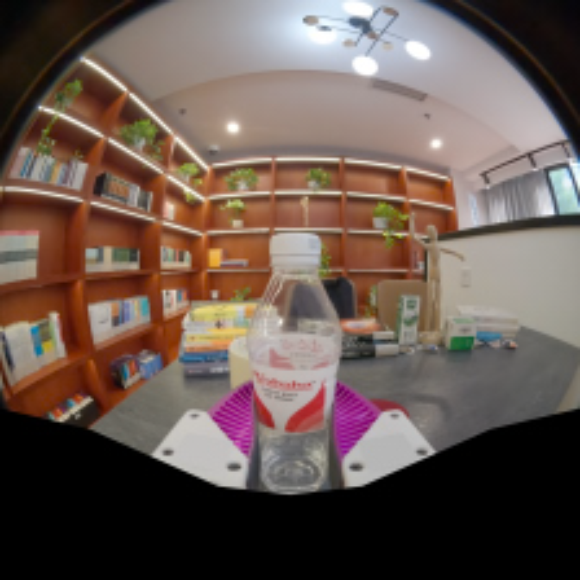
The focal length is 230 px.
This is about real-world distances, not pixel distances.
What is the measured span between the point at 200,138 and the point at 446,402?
2.796m

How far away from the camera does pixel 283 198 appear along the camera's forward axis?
98.99 inches

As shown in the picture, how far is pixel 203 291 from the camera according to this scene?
2.518 m

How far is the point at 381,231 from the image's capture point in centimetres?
234.3

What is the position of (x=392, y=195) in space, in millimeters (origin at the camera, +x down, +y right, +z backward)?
(-1110, 1200, -2328)

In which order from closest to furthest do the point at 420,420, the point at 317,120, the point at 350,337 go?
the point at 420,420 < the point at 350,337 < the point at 317,120

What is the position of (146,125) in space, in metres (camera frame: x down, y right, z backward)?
(-1.156, -1.021, -0.995)

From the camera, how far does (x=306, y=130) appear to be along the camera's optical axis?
1971mm

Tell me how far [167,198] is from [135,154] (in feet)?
2.828

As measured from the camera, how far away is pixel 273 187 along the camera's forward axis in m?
2.344

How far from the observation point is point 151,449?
17.3 centimetres

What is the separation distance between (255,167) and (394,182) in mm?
1778

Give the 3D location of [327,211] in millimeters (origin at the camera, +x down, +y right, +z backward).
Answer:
(-909, 426, -2507)

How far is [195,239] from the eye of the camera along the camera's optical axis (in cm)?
249.0

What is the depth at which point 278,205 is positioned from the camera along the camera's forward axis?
8.280ft

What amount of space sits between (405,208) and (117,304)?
3000 mm

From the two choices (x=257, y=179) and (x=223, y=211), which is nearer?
(x=257, y=179)

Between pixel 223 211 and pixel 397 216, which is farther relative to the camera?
pixel 223 211

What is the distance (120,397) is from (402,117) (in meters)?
3.357

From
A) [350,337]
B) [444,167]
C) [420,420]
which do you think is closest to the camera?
[420,420]

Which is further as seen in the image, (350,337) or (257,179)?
(257,179)

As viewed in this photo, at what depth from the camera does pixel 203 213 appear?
2386 mm

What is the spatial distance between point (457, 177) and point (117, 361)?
4.322m
